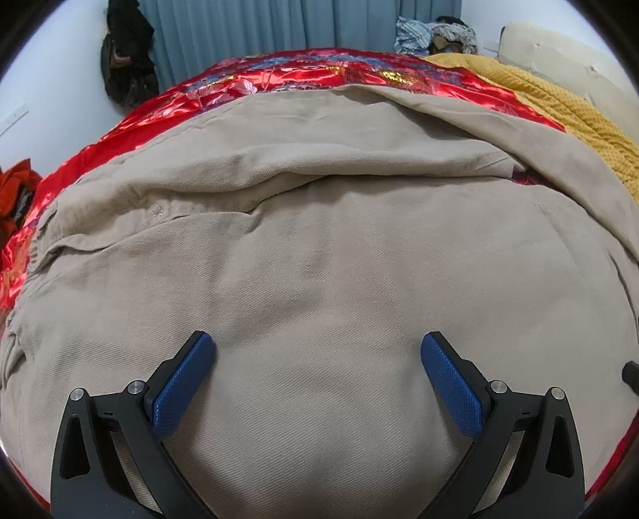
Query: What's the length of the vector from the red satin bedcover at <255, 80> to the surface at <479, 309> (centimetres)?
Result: 45.4 centimetres
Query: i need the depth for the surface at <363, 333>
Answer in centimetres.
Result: 8.1 centimetres
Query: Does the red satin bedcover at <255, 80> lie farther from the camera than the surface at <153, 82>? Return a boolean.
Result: false
